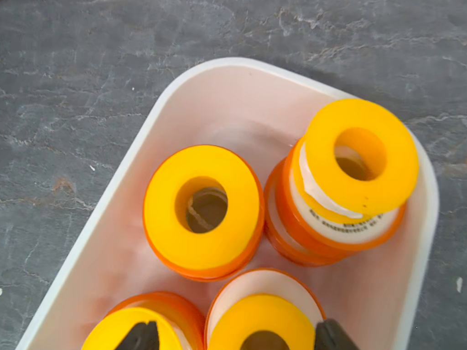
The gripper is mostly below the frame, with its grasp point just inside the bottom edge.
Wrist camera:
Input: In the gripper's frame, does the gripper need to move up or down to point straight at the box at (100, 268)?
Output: Shift down.
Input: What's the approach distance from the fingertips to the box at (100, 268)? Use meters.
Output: Around 0.07m forward.
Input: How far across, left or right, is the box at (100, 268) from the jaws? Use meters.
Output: For the box at (100, 268): 0.08m to the left.
